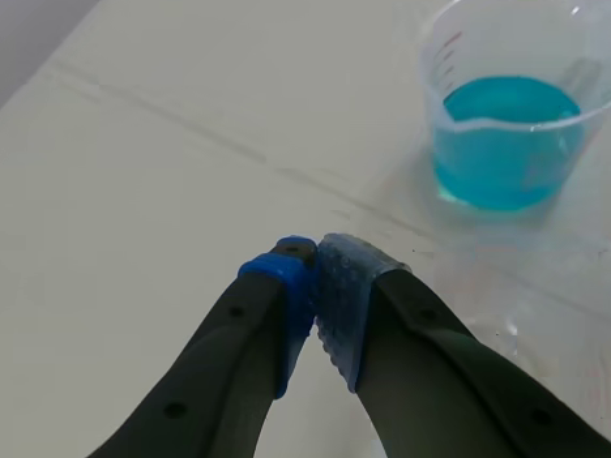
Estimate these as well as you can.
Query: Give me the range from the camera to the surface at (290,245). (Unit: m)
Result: It's roughly 0.128 m from the lens.
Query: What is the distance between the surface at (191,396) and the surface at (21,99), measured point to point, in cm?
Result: Just about 44.8 cm.
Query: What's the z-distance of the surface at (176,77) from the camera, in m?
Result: Close to 0.403 m.
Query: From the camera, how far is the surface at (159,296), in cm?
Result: 31.8 cm or so.
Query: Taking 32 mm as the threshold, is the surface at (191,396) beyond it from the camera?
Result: yes
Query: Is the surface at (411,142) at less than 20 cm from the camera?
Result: no
